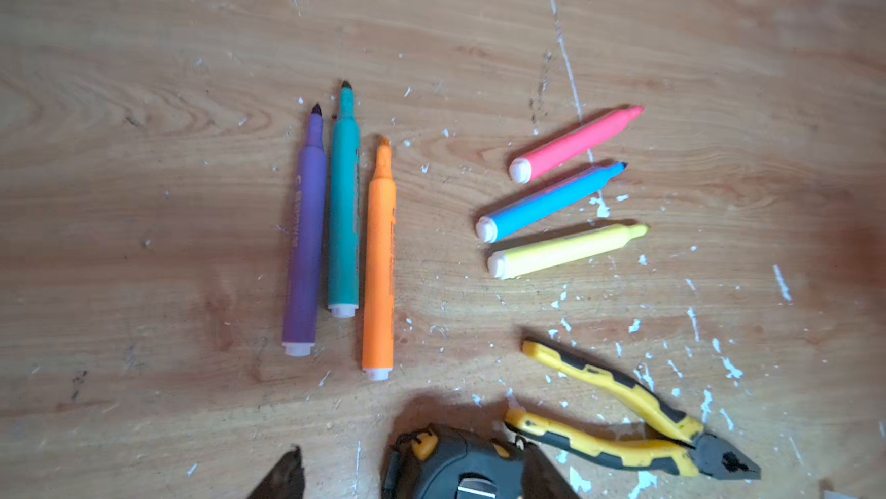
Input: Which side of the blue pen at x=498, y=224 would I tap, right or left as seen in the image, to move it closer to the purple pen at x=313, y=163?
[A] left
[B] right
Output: B
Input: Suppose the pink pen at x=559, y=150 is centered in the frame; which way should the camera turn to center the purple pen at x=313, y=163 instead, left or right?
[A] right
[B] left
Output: B
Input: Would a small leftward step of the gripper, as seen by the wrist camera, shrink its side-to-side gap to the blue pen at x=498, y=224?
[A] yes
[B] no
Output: B
